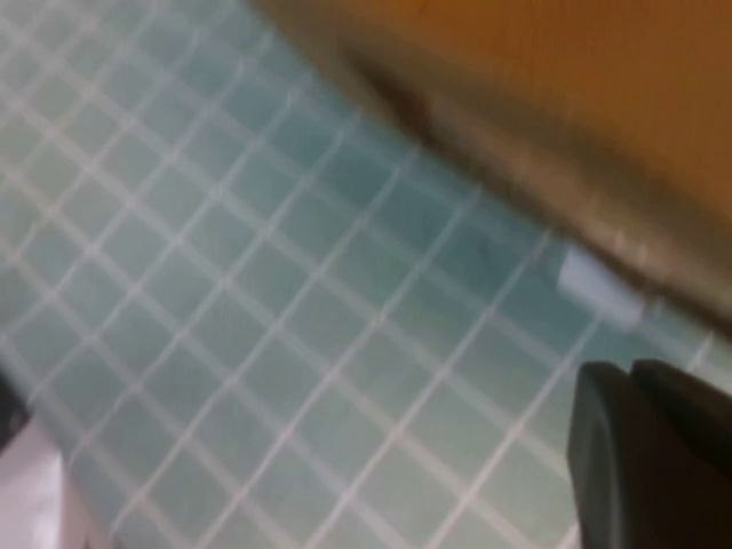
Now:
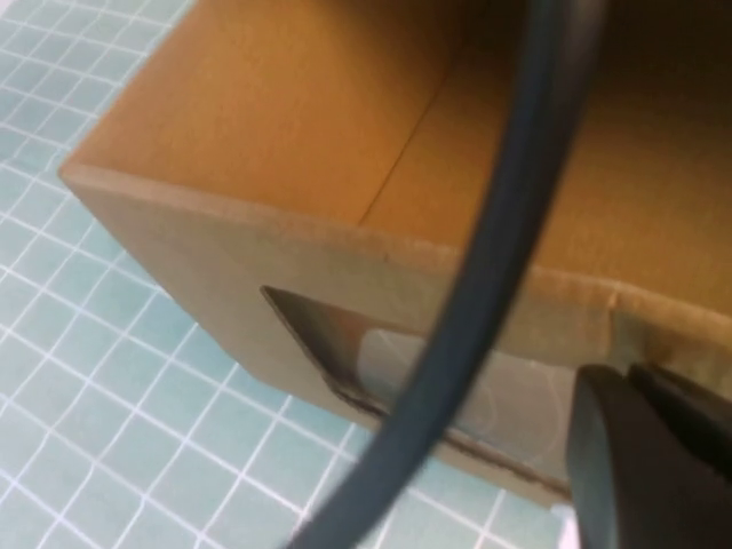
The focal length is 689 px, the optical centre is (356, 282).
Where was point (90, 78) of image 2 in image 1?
out of view
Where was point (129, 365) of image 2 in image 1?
out of view
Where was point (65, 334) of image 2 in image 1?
out of view
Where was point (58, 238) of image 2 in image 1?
out of view
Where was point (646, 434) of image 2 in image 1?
on the gripper
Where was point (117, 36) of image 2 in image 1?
out of view
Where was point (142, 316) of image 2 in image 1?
out of view
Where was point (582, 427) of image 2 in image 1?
on the gripper
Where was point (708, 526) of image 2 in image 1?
on the gripper
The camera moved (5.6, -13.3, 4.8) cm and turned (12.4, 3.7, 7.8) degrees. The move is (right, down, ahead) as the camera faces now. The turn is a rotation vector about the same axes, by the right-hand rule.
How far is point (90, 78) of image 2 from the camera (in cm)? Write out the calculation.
Same point in image 1: out of view, so can't triangulate
Depth by eye: about 52.0 cm
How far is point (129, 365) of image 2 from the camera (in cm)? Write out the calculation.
Same point in image 1: out of view, so can't triangulate
Depth by eye: about 36.6 cm
